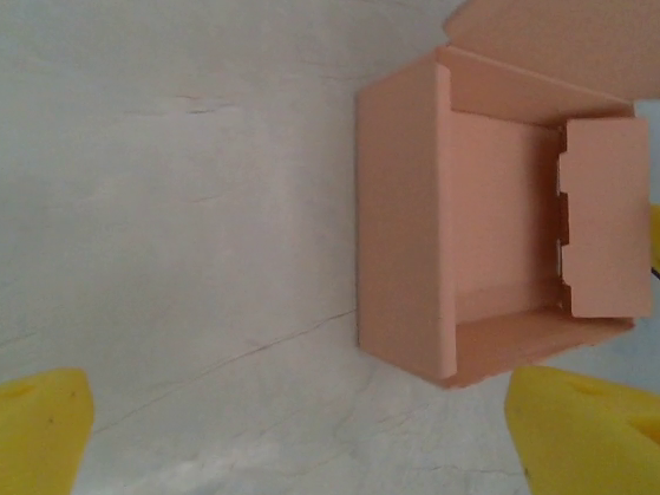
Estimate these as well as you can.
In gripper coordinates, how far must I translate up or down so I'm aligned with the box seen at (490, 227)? down by 1.3 in
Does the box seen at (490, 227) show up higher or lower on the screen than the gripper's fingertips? higher
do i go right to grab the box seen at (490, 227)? yes
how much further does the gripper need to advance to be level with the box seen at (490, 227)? 5.2 in
